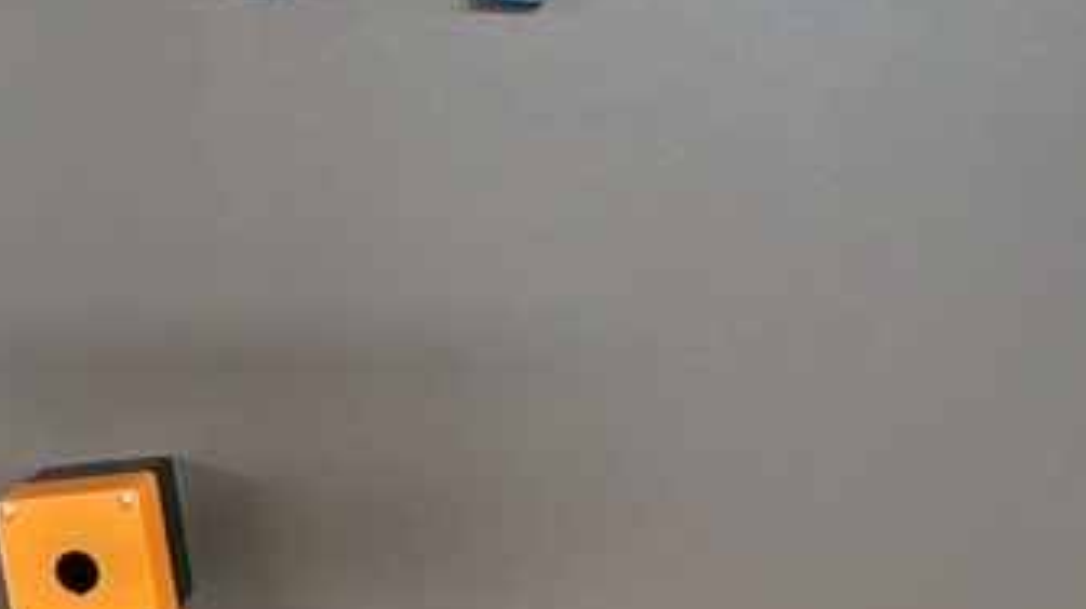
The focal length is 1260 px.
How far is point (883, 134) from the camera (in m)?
0.63
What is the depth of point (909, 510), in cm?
66.1
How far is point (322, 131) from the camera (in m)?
0.63
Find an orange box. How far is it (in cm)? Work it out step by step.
Location: (95, 565)
Edges: (1, 565), (182, 547)
Size in pixels = √((182 - 1)² + (565 - 547)²) = 182 px
Physical size ≈ 8.6 cm
Depth = focal length · physical size / size in pixels = 1260 · 8.6 / 182 = 59.5 cm
